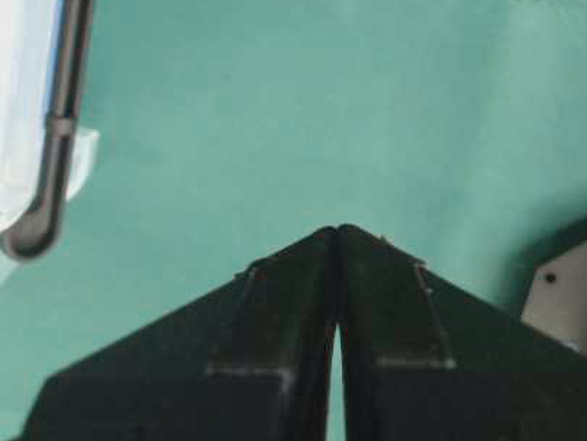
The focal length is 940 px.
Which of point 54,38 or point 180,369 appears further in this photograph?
point 54,38

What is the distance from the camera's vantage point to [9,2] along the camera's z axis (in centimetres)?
22.7

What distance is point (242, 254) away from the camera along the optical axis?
42.2cm

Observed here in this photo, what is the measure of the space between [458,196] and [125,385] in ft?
1.08

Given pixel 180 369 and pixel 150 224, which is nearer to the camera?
pixel 180 369

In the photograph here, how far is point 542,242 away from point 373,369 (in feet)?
1.08

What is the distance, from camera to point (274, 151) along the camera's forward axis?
0.41 m

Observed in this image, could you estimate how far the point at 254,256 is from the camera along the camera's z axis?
42.2 centimetres

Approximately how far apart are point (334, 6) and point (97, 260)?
6.06 inches

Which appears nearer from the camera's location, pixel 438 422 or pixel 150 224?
pixel 438 422

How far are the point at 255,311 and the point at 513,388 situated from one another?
0.04 meters

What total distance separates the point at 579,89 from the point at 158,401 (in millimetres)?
336

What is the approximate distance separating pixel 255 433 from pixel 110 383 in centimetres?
1.6

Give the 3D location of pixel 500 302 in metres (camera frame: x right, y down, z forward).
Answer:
(0.094, 0.037, 0.421)

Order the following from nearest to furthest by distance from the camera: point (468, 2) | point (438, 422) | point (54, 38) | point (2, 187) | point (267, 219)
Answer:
point (438, 422)
point (2, 187)
point (54, 38)
point (468, 2)
point (267, 219)

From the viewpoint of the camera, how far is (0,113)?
0.772 ft

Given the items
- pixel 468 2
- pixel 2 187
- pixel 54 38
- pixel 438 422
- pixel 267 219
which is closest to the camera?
pixel 438 422

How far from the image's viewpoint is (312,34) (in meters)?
0.39

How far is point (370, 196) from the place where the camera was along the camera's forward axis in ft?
1.34

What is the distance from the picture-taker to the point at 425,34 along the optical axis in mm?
385

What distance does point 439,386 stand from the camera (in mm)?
90

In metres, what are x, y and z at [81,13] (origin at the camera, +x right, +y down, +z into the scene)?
(-0.063, -0.061, 0.283)

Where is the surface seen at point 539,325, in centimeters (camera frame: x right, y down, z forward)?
(10.6, 4.5, 40.1)
